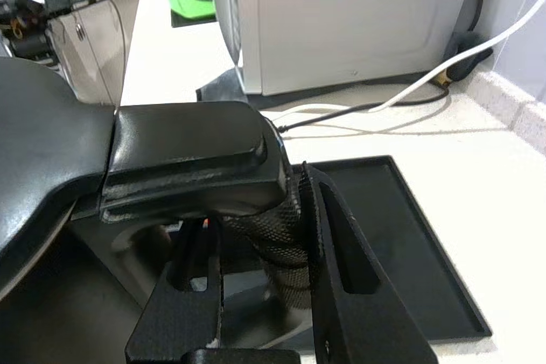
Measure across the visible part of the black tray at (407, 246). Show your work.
Real size ≈ 24.2 cm
Edges: (352, 160), (467, 338)
Apparent size = √((467 − 352)² + (338 − 160)²) = 212 px
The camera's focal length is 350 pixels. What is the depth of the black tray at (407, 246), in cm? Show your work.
Distance from the camera = focal length × real size / apparent size = 350 × 24.2 / 212 = 40.0 cm
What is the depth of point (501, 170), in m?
0.45
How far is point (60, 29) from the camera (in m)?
1.31
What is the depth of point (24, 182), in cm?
7.2
